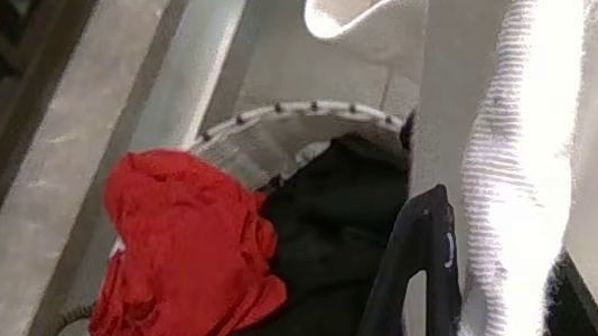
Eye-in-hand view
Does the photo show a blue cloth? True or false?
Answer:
false
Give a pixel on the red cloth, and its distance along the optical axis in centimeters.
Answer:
[180, 266], 63.2 cm
